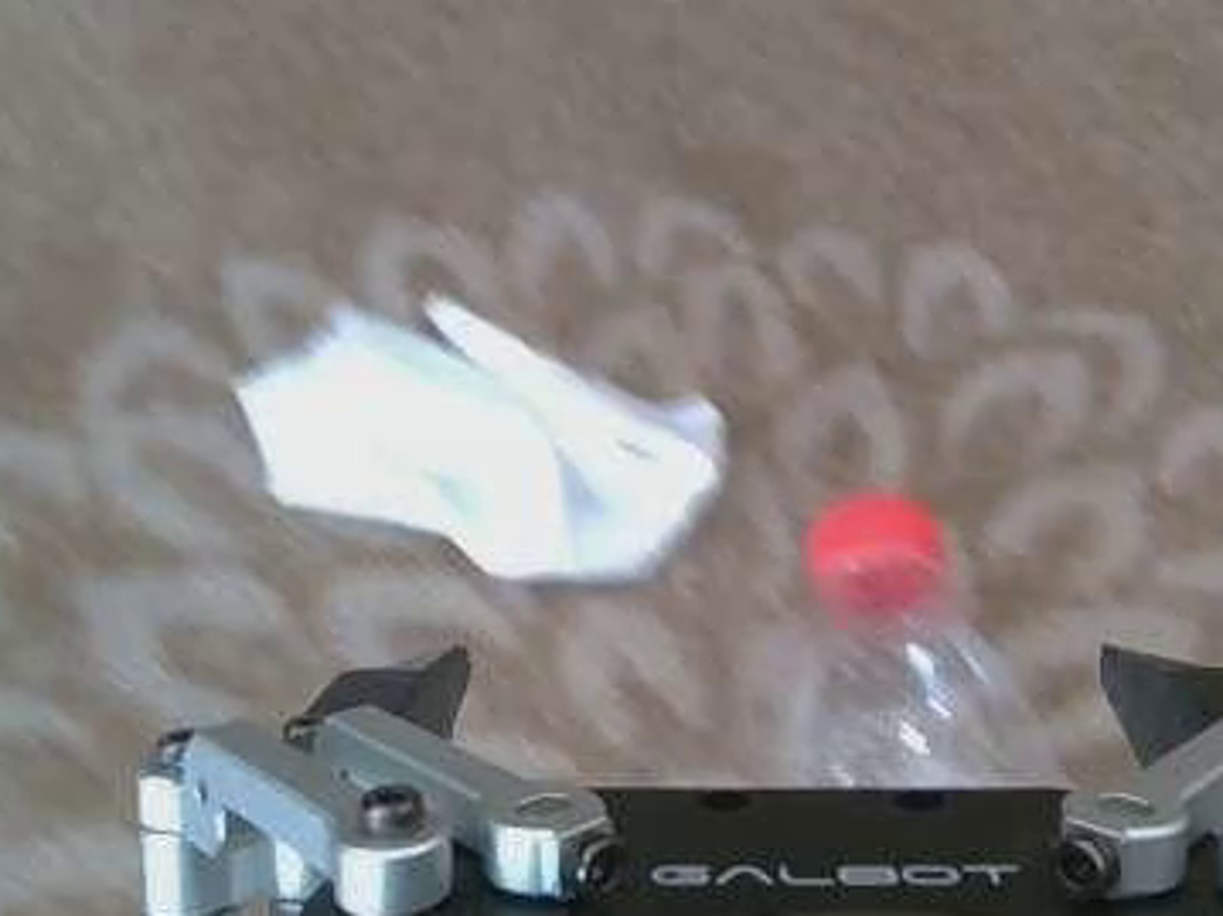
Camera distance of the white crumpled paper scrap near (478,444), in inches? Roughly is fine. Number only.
13
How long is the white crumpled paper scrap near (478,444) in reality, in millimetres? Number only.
125
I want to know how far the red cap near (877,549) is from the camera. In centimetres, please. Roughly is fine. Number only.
31
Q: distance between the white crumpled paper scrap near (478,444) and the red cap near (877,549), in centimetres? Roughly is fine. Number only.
10
